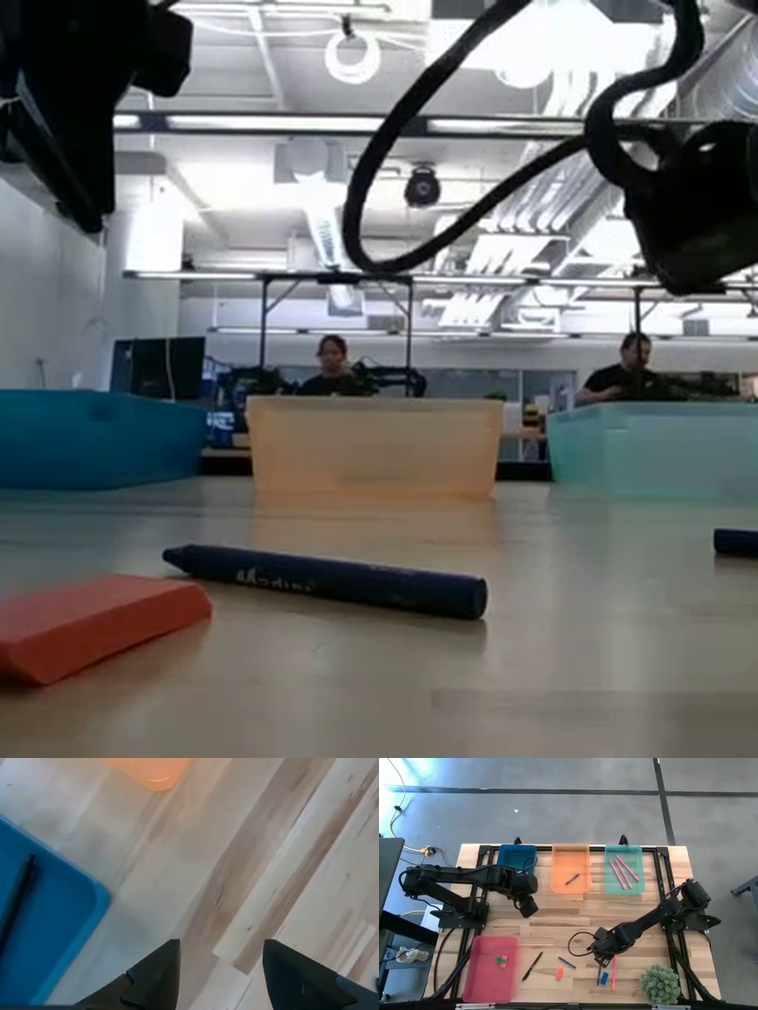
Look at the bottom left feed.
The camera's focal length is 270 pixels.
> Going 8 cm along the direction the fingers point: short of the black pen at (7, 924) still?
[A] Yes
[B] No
[A] Yes
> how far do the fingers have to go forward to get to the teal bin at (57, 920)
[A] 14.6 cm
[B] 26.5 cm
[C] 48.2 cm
[A] 14.6 cm
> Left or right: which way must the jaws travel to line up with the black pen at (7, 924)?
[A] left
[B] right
[A] left
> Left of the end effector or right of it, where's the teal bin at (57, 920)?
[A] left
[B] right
[A] left
